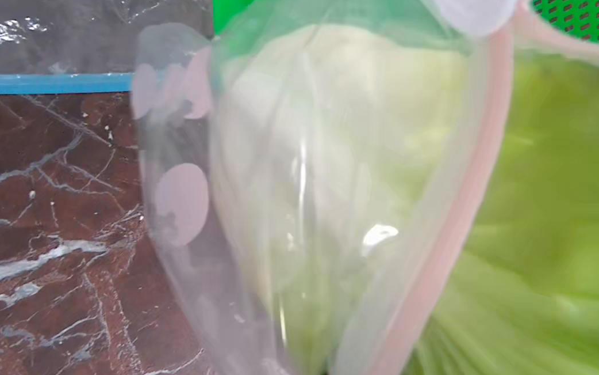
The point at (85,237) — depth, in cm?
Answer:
28.0 centimetres
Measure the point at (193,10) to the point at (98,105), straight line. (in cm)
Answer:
8.9 centimetres
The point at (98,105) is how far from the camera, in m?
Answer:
0.282 metres
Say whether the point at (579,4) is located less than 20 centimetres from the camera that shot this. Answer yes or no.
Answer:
no
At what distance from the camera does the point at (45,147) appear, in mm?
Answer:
279 millimetres
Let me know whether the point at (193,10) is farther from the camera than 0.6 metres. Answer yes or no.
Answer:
no
